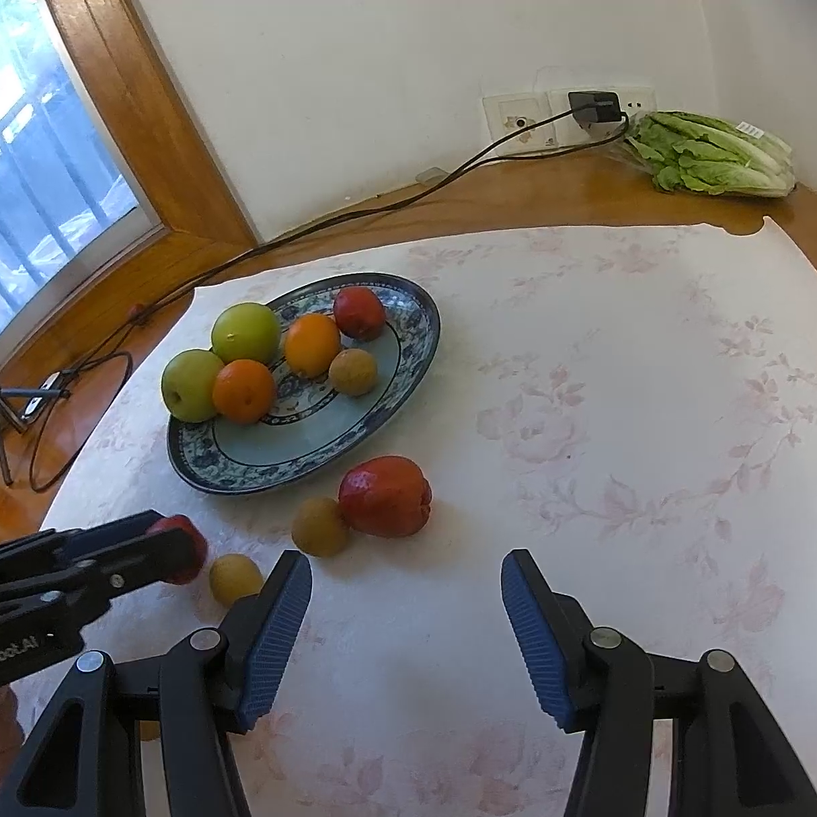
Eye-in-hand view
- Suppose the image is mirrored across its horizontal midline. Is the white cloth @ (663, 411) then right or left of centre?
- Right
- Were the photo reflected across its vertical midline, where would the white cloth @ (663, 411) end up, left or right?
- Left
